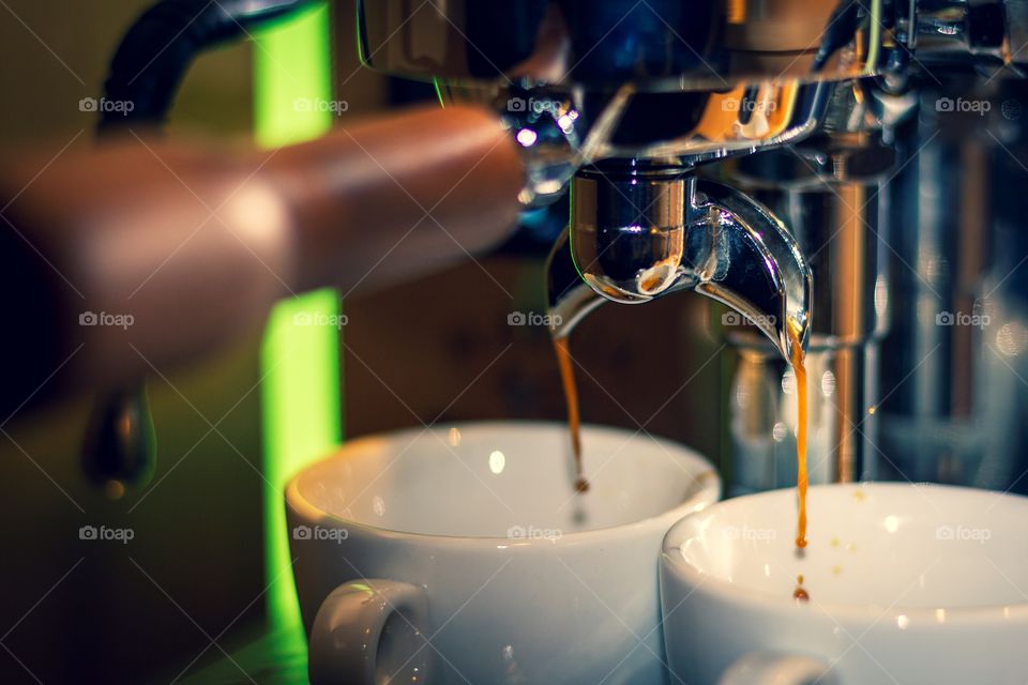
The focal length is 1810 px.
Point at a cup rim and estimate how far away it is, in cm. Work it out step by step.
Location: (568, 538)
Edges: (285, 493), (719, 490)
Span in pixels = sqrt((719 - 285)**2 + (493 - 490)**2) = 434 px
Physical span ~ 8.1 cm
Depth = focal length * physical span / span in pixels = 1810 * 8.1 / 434 = 33.8 cm
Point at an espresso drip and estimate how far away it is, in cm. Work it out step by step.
Location: (571, 408)
Edges: (562, 337), (583, 491)
Span in pixels = sqrt((583 - 562)**2 + (491 - 337)**2) = 155 px
Physical span ~ 3.0 cm
Depth = focal length * physical span / span in pixels = 1810 * 3.0 / 155 = 35.0 cm
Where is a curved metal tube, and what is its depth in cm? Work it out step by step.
Location: (677, 252)
Edges: (561, 237), (810, 273)
Span in pixels = sqrt((810 - 561)**2 + (273 - 237)**2) = 252 px
Physical span ~ 4.1 cm
Depth = focal length * physical span / span in pixels = 1810 * 4.1 / 252 = 29.4 cm
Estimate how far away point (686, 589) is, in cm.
30.1
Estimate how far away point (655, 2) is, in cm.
25.4
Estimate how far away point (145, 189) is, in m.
0.209
